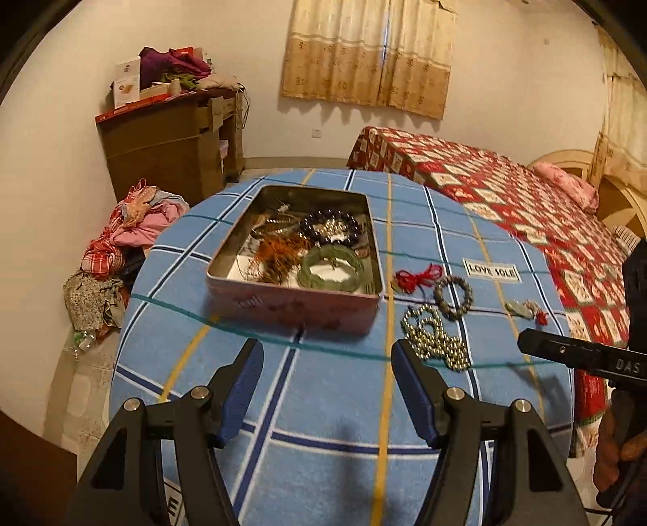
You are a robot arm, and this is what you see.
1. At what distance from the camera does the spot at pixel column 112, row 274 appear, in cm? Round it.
Depth: 77 centimeters.
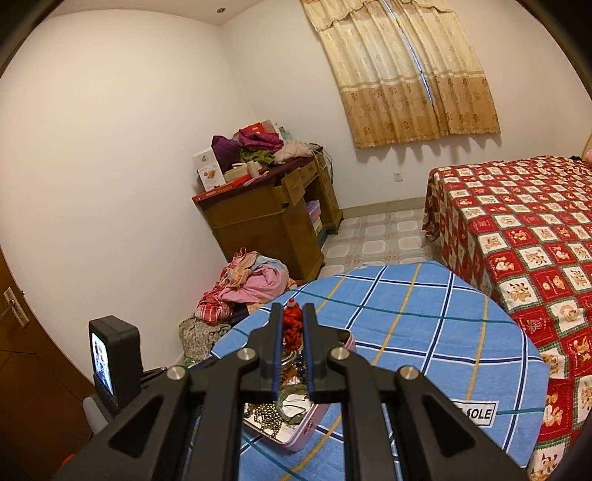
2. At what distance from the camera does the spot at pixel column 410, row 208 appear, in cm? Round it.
Depth: 201 centimeters.
